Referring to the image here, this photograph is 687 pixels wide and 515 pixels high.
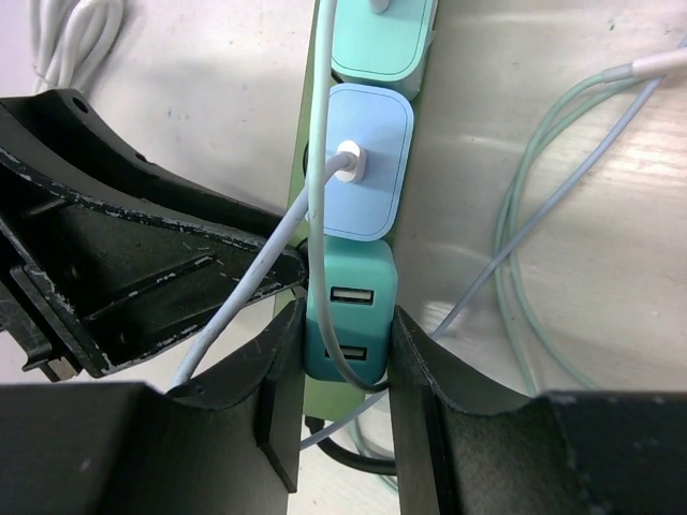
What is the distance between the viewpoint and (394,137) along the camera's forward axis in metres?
0.122

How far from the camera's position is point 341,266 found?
0.407 feet

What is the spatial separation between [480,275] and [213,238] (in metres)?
0.109

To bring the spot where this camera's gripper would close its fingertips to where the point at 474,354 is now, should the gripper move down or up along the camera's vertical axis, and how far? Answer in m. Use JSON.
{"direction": "down", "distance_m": 0.022}

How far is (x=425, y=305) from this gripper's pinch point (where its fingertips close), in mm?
56

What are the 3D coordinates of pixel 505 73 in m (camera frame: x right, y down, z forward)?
(0.060, -0.074, 0.163)

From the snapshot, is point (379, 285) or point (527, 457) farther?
point (379, 285)

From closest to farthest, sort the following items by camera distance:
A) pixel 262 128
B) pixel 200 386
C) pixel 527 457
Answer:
pixel 527 457 < pixel 200 386 < pixel 262 128

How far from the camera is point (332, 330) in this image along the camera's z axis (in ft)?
0.399

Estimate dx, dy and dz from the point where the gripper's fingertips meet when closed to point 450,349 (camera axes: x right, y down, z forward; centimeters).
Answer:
(4.6, 2.0, 4.0)

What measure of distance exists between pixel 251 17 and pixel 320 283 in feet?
0.602

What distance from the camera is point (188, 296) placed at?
16.2 cm

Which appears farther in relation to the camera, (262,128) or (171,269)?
(262,128)

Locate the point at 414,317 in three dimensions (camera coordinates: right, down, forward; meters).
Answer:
(0.029, 0.025, 0.197)

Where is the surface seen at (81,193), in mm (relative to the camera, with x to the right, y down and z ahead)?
(-87, -23, 134)

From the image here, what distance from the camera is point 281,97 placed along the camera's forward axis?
224 mm

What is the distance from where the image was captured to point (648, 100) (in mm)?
140

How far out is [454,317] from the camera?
18.6 centimetres

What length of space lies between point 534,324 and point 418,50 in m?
0.112

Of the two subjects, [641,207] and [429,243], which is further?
[429,243]

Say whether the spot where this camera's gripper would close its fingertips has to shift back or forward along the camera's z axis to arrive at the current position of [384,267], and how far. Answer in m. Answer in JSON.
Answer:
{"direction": "back", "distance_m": 0.025}

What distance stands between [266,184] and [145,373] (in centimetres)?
19.2

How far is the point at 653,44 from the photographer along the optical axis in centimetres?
13.8

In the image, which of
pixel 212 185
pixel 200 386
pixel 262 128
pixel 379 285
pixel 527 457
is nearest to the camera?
pixel 527 457

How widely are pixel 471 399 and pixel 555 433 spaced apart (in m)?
0.032

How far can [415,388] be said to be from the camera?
8.7 centimetres

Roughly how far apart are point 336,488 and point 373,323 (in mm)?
154
